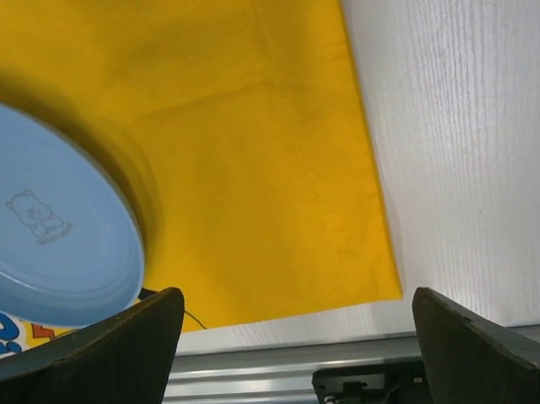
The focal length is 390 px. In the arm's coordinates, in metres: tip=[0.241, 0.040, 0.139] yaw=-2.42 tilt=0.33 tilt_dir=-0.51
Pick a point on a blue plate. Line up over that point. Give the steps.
Blue plate: at (49, 237)
Spot straight below the gripper: (321, 169)
Offset right in the image ≈ -0.219 m
Offset up in the image ≈ -0.070 m
Image right, in the arm's axes = (cos(yaw), sin(yaw)) = (cos(-2.42), sin(-2.42)) = (-0.751, -0.661)
Image up, in the arm's axes = (-sin(yaw), cos(yaw)) = (0.661, -0.751)
Move = offset right × image right + offset up × image up = -0.219 × (-0.751, -0.661) + (-0.070) × (0.661, -0.751) = (0.118, 0.197) m
Goal = tip + move = (0.241, 0.040) + (0.118, 0.197) = (0.359, 0.237) m
Distance to move = √(0.118² + 0.197²) = 0.230 m
Lined up to begin with (within 0.02 m)? 0.230 ≥ 0.02, so no
